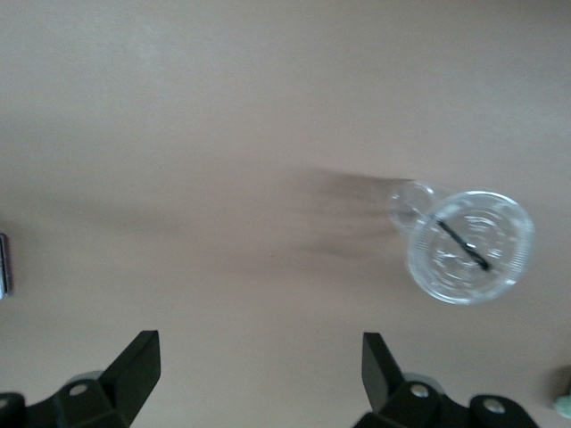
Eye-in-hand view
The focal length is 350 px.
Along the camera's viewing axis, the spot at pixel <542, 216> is 416mm out.
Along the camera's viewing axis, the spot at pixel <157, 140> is 391mm out.
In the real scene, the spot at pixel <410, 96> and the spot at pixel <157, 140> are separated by 287mm, point to point.
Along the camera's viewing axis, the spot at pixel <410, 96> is 377mm out.
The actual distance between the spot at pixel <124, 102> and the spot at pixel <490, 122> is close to 409mm.
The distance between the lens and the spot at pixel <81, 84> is 374mm.
